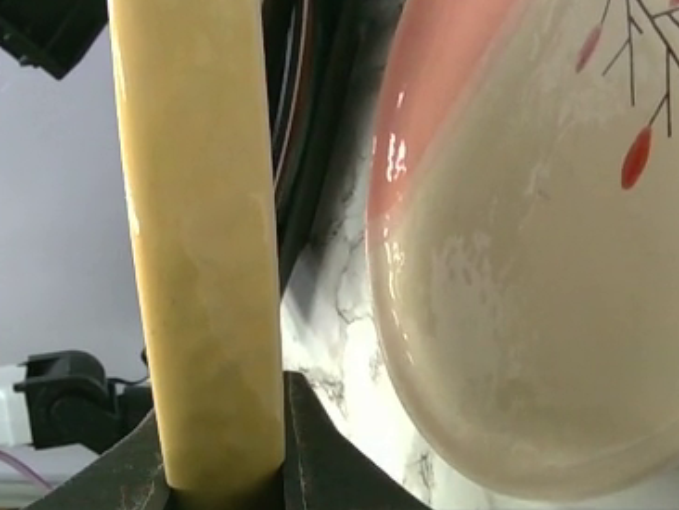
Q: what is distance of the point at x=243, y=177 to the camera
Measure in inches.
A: 3.1
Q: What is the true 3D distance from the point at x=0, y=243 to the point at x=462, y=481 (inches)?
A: 29.1
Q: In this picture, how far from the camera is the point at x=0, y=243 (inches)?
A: 32.7
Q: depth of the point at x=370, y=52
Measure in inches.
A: 14.4
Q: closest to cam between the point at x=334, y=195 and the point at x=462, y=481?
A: point at x=462, y=481
